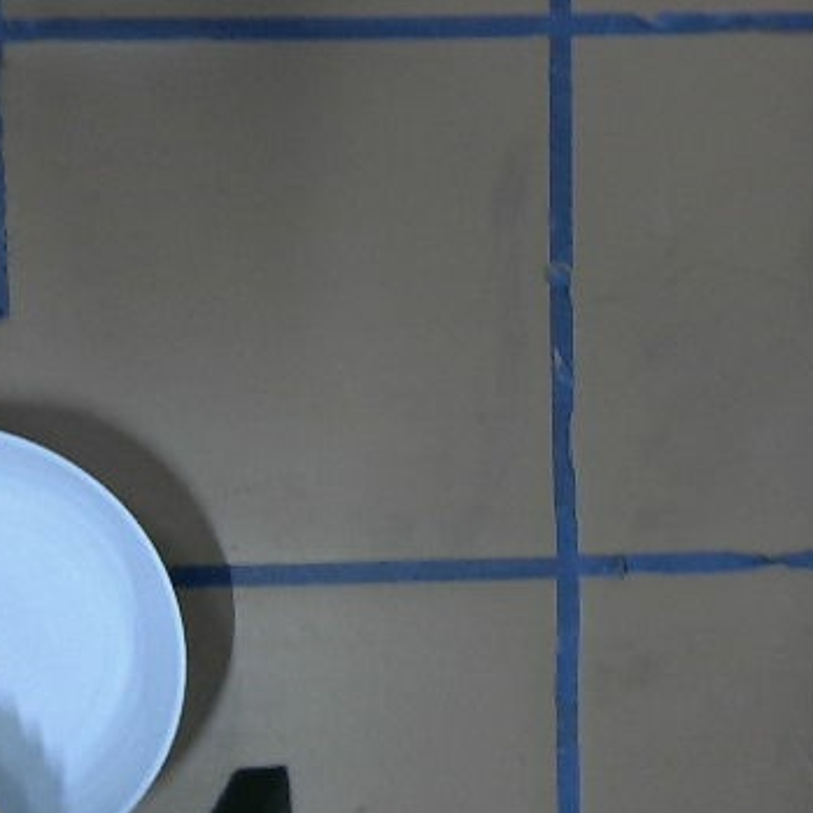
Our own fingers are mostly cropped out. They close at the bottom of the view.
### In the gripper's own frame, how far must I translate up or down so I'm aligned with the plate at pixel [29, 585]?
down by 55 mm

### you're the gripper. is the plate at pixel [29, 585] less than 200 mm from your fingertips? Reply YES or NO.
NO

